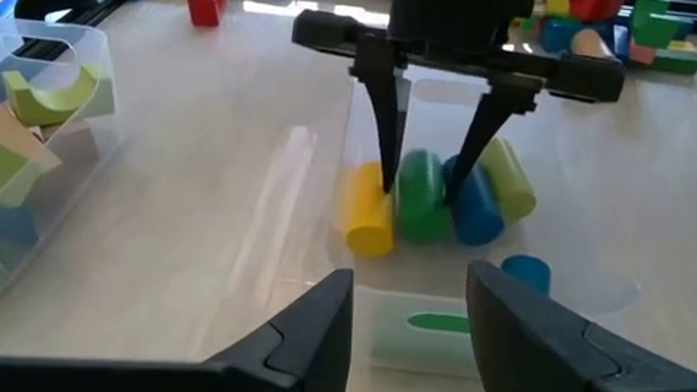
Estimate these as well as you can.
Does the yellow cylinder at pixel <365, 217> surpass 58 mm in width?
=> no
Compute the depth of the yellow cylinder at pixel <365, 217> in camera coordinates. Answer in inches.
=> About 11.2 in from the camera.
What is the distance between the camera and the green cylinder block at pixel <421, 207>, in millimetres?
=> It's roughly 291 mm from the lens.
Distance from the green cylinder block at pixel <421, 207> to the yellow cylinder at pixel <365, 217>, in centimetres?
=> Around 3.6 cm, point to point.
